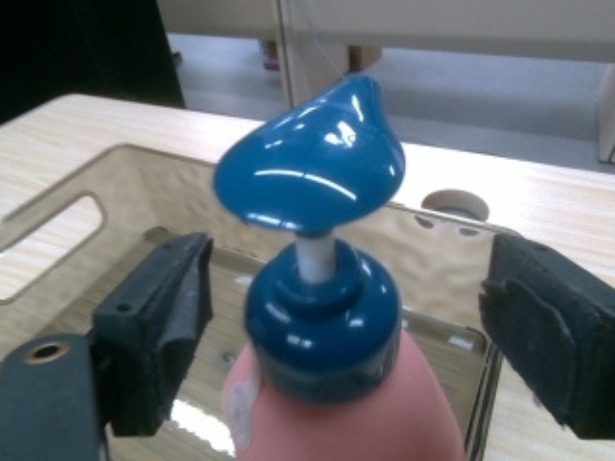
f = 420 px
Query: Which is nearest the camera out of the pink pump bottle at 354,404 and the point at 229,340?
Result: pink pump bottle at 354,404
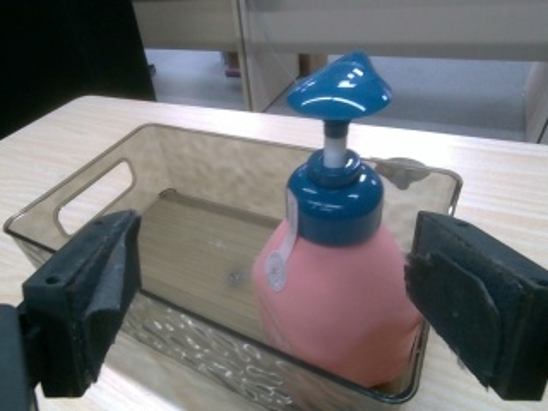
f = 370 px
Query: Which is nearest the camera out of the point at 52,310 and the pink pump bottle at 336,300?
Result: point at 52,310
